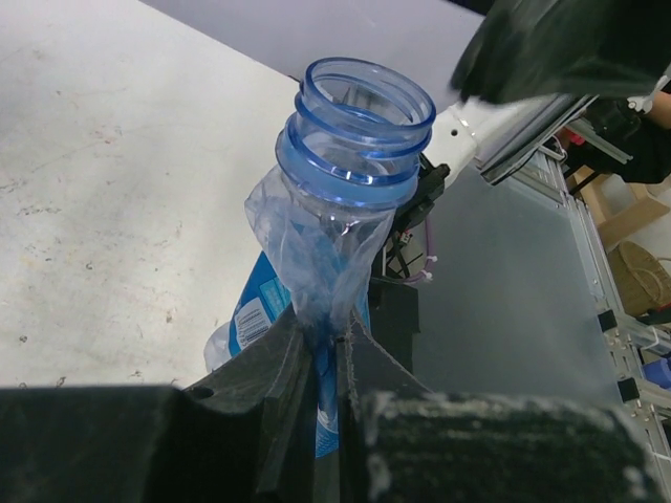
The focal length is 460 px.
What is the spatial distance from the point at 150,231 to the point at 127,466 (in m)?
0.446

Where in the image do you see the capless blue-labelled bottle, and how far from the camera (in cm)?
(353,126), 9.0 cm

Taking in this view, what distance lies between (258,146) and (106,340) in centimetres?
30.3

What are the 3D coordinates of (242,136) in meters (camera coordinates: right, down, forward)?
(-0.116, -0.143, 0.570)

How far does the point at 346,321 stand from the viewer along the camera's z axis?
0.383 feet

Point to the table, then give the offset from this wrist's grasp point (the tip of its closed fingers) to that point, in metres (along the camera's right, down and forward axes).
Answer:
(57, 157), offset (-0.264, -0.109, 0.288)

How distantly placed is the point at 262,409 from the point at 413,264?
54.5 centimetres

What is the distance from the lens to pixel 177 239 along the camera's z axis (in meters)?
0.452

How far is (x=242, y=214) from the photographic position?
506mm

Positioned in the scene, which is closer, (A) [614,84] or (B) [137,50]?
(A) [614,84]

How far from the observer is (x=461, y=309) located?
600mm

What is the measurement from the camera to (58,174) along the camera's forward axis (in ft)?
1.403

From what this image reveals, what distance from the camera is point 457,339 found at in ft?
1.865

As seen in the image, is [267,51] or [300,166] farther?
[267,51]

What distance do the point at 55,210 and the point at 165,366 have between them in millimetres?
174

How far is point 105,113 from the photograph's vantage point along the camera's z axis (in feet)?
1.607

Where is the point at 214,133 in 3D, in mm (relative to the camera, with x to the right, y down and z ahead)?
(-146, -142, 551)

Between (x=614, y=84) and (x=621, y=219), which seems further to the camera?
(x=621, y=219)

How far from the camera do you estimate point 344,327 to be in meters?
0.113
